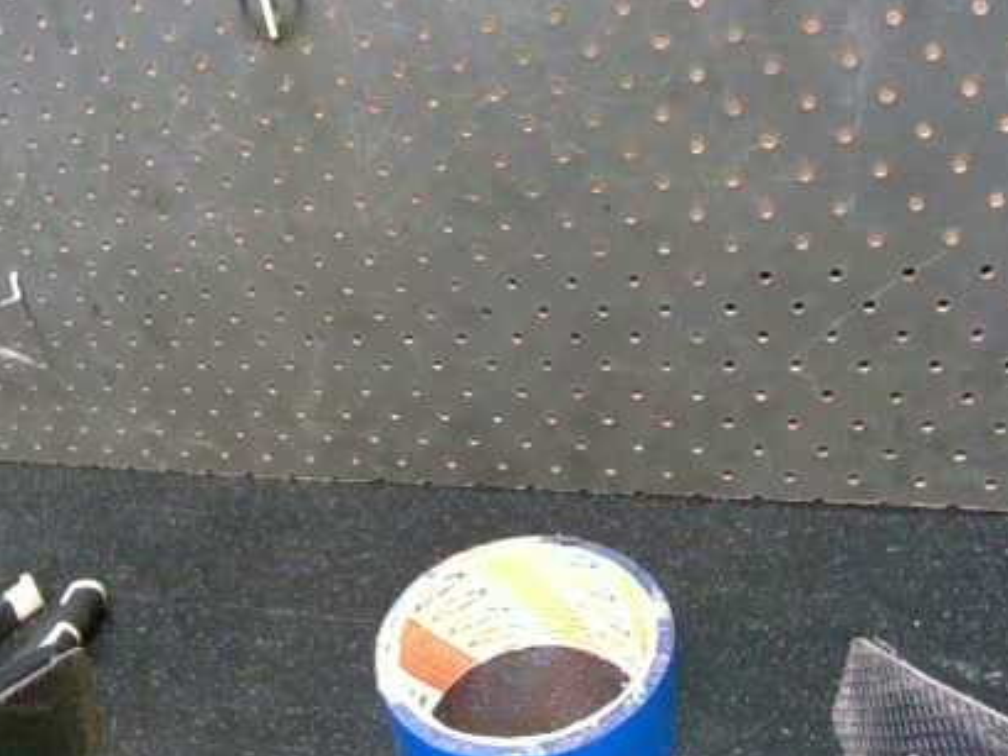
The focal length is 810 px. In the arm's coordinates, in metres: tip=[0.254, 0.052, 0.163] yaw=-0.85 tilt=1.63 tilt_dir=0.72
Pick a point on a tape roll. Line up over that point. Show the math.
Tape roll: at (534, 611)
Spot straight below the gripper: below the image
Offset right in the image ≈ -0.006 m
Offset up in the image ≈ 0.141 m
Image right, in the arm's axes = (cos(yaw), sin(yaw)) = (cos(-0.85), sin(-0.85)) = (0.660, -0.751)
Image up, in the arm's axes = (-sin(yaw), cos(yaw)) = (0.751, 0.660)
Move = offset right · image right + offset up · image up = -0.006 · (0.660, -0.751) + 0.141 · (0.751, 0.660) = (0.102, 0.098) m
Goal = tip + move = (0.254, 0.052) + (0.102, 0.098) = (0.356, 0.150) m
Length of the move = √(0.102² + 0.098²) = 0.141 m
Lined up already (within 0.02 m)? 0.141 ≥ 0.02, so no
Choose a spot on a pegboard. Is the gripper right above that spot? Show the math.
Pegboard: at (781, 231)
Spot straight below the gripper: below the image
Offset right in the image ≈ 0.097 m
Offset up in the image ≈ 0.237 m
Image right, in the arm's axes = (cos(yaw), sin(yaw)) = (cos(-0.85), sin(-0.85)) = (0.660, -0.751)
Image up, in the arm's axes = (-sin(yaw), cos(yaw)) = (0.751, 0.660)
Move = offset right · image right + offset up · image up = 0.097 · (0.660, -0.751) + 0.237 · (0.751, 0.660) = (0.242, 0.084) m
Goal = tip + move = (0.254, 0.052) + (0.242, 0.084) = (0.496, 0.136) m
Length of the move = √(0.242² + 0.084²) = 0.256 m
Lined up (within 0.02 m)? 0.256 ≥ 0.02, so no
